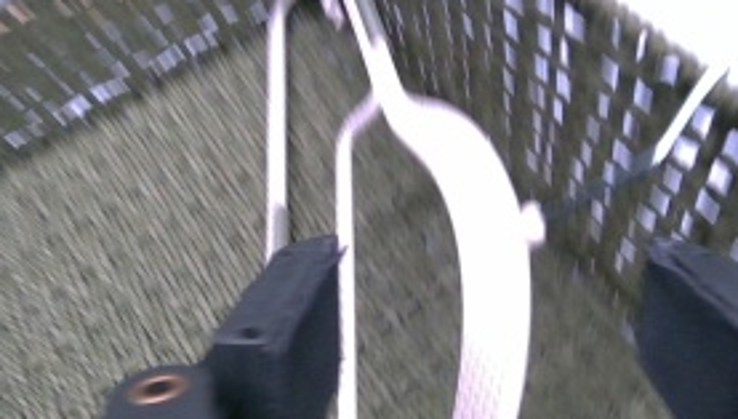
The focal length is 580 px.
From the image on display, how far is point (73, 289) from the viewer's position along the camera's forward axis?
255 millimetres

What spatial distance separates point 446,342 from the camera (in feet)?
0.699

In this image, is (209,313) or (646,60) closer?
(646,60)

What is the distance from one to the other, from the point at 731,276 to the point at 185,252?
219 mm

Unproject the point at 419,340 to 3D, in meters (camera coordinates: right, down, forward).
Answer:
(0.019, 0.049, 0.215)

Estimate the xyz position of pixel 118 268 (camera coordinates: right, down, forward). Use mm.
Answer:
(-106, 25, 258)

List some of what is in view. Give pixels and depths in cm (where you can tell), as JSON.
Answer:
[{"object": "basket wall", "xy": [614, 86], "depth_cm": 14.4}, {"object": "white hanger", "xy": [475, 193]}]

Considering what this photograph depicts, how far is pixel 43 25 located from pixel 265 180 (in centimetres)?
11.5

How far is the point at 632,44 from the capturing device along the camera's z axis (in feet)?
0.425

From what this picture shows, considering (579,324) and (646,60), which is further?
(579,324)

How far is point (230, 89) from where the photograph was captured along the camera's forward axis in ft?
0.993

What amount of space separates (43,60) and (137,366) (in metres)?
0.148

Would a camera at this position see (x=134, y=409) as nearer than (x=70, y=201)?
Yes

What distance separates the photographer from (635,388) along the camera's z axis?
191 mm

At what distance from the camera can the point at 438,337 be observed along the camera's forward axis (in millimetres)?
214

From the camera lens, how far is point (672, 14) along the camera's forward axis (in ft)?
0.938

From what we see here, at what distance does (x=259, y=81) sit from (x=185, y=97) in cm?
3.8

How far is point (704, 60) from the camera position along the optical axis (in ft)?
0.379
